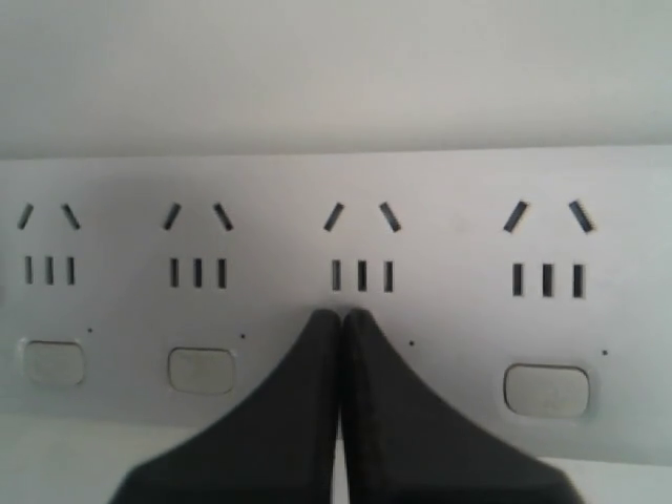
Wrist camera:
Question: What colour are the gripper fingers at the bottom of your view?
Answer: Black

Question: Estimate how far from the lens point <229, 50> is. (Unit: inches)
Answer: 5.2

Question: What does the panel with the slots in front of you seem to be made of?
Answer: It seems to be made of smooth plastic.

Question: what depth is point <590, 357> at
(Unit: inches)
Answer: 4.4

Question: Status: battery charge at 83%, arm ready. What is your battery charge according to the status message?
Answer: 83%

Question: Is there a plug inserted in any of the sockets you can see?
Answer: No, none of the visible sockets has a plug in it.

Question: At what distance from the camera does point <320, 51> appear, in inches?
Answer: 5.1

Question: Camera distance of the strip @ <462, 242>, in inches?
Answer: 4.5

